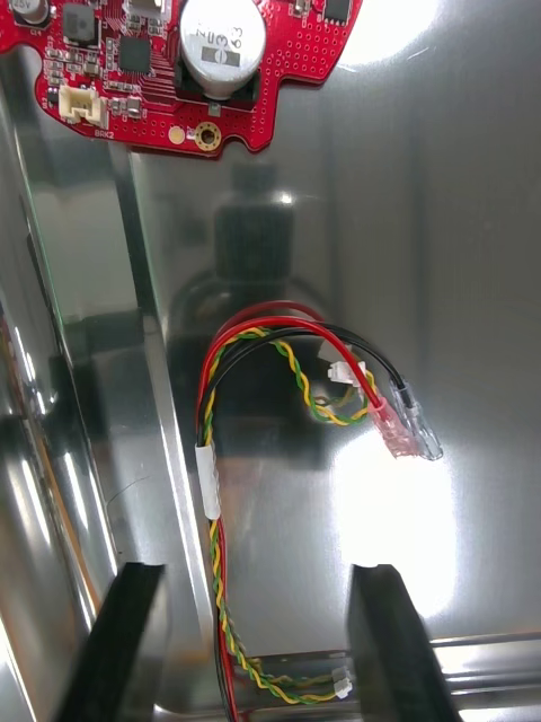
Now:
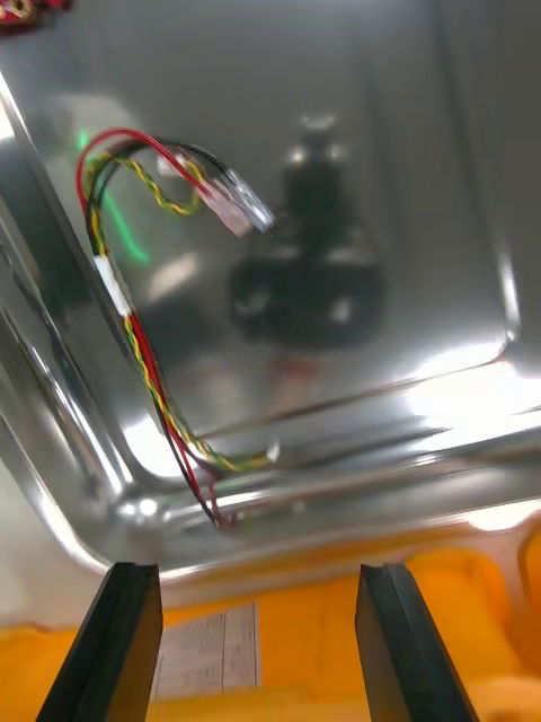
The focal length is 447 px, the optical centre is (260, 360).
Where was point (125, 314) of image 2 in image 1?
[215, 518]
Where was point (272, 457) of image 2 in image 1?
[342, 695]
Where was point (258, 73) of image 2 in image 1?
[478, 290]
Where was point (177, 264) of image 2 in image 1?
[300, 471]
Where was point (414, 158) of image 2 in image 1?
out of view
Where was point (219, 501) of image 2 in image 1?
out of view
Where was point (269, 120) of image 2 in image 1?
[472, 342]
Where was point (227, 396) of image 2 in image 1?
[307, 622]
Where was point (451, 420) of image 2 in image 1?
out of view
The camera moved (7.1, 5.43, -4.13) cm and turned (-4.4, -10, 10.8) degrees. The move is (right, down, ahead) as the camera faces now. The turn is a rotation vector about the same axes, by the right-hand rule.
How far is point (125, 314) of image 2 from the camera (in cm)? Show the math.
Same point in image 1: (215, 518)
Lens distortion: small
Without the rotation = (215, 518) rotated by (4.4, 10, -10.8) degrees = (320, 479)
Parallax in x = 320 - 125 = 195 px
Pixels from centre = 320 - 260 = 60 px
Depth = (focal length * move right - pixels from centre * move ahead) / parallax = (447 * 7.1 - 60 * (-4.13)) / 195 = (3173.7 - (-247.8)) / 195 = 3421.5 / 195 = 17.5 cm
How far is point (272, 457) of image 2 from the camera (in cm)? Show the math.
Same point in image 1: (342, 695)
Lens distortion: small
Without the rotation = (342, 695) rotated by (4.4, 10, -10.8) degrees = (479, 634)
Parallax in x = 479 - 272 = 207 px
Pixels from centre = 479 - 260 = 219 px
Depth = (focal length * move right - pixels from centre * move ahead) / parallax = (447 * 7.1 - 219 * (-4.13)) / 207 = (3173.7 - (-904.47)) / 207 = 4078.17 / 207 = 19.7 cm
